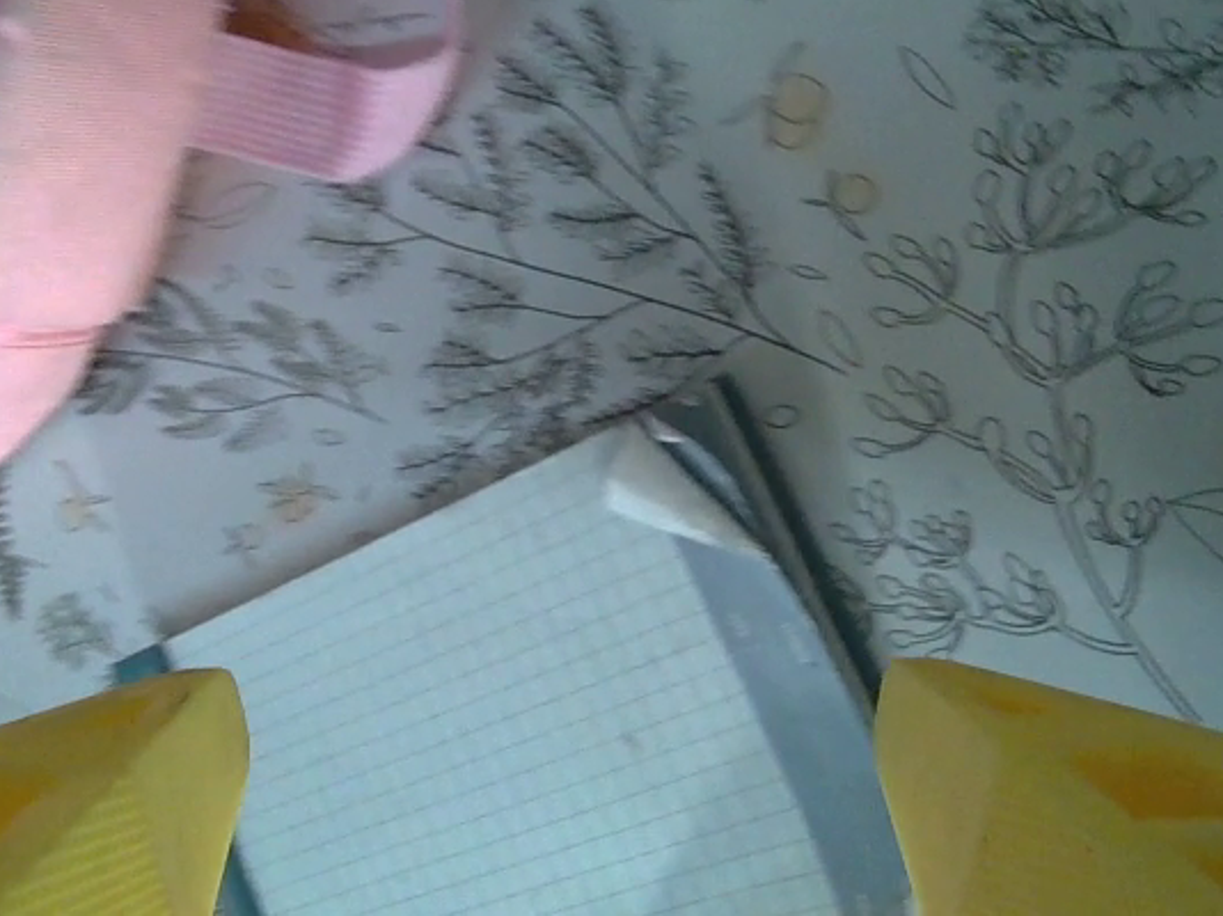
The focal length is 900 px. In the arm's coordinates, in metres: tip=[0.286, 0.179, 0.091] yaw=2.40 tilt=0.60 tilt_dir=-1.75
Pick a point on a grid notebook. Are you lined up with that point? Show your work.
Grid notebook: pixel (505, 722)
Spot straight below the gripper: (696, 579)
Offset right in the picture ~ -0.040 m
Offset up in the picture ~ -0.030 m
Picture right, in the arm's axes = (cos(yaw), sin(yaw)) = (cos(2.40), sin(2.40)) = (-0.737, 0.675)
Picture up, in the arm's axes = (-sin(yaw), cos(yaw)) = (-0.675, -0.737)
Move = offset right * picture right + offset up * picture up = -0.040 * (-0.737, 0.675) + (-0.030) * (-0.675, -0.737) = (0.050, -0.005) m
Goal = tip + move = (0.286, 0.179) + (0.050, -0.005) = (0.336, 0.174) m
Distance to move = sqrt(0.050**2 + (-0.005)**2) = 0.050 m
Lined up (within 0.02 m)? 0.050 >= 0.02, so no
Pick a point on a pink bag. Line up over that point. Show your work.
Pink bag: pixel (21, 56)
Spot straight below the gripper: (696, 579)
Offset right in the picture ~ -0.095 m
Offset up in the picture ~ 0.091 m
Picture right, in the arm's axes = (cos(yaw), sin(yaw)) = (cos(2.40), sin(2.40)) = (-0.737, 0.675)
Picture up, in the arm's axes = (-sin(yaw), cos(yaw)) = (-0.675, -0.737)
Move = offset right * picture right + offset up * picture up = -0.095 * (-0.737, 0.675) + 0.091 * (-0.675, -0.737) = (0.009, -0.131) m
Goal = tip + move = (0.286, 0.179) + (0.009, -0.131) = (0.295, 0.048) m
Distance to move = sqrt(0.009**2 + (-0.131)**2) = 0.131 m
Lined up before moving (within 0.02 m)? 0.131 >= 0.02, so no
